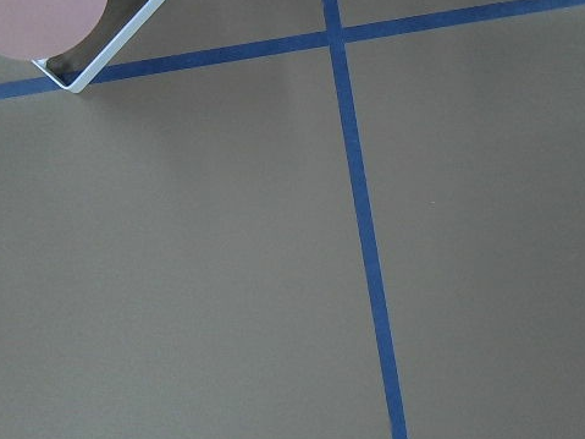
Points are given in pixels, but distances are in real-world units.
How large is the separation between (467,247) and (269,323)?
5.42 inches

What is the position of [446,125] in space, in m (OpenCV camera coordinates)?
(0.099, -0.061, 0.361)

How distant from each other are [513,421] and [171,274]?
243 mm

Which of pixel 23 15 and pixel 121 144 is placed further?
pixel 121 144

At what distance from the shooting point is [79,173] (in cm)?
37.2

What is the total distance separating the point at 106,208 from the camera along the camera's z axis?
0.372 m

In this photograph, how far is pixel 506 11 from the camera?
356 millimetres

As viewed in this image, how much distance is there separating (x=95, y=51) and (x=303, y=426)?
10.85 inches

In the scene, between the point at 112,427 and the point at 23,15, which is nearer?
the point at 23,15

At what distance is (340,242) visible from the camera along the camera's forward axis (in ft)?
1.205

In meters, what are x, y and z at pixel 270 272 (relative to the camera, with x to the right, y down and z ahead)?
(-0.014, 0.034, 0.370)

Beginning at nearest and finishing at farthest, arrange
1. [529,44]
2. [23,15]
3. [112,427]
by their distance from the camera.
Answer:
[23,15] < [529,44] < [112,427]

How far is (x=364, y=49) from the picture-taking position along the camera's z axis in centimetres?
36.1

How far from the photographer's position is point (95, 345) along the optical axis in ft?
1.236

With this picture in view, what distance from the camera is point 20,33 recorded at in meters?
0.282

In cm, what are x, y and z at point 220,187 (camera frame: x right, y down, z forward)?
(-4.6, -2.1, 36.9)

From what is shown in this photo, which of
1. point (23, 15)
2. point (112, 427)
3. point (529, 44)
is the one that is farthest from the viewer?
point (112, 427)

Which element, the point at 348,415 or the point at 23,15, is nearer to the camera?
the point at 23,15

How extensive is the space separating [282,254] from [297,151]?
6.8 centimetres

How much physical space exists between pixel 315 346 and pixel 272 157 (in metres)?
0.126

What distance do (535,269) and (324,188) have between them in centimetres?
14.7

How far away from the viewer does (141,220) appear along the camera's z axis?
0.372 m

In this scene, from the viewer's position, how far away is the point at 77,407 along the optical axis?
0.379 m
